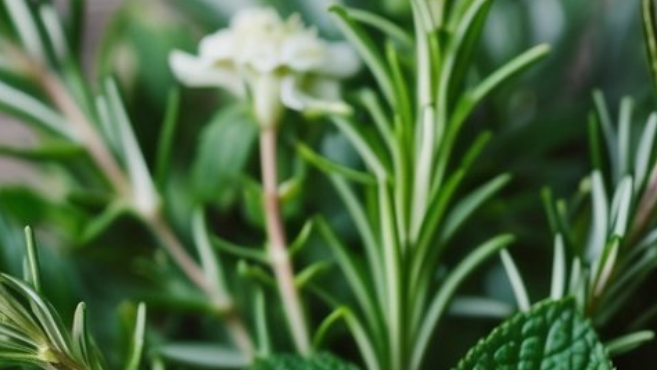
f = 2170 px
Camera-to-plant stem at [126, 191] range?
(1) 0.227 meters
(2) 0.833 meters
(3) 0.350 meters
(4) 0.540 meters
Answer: 3
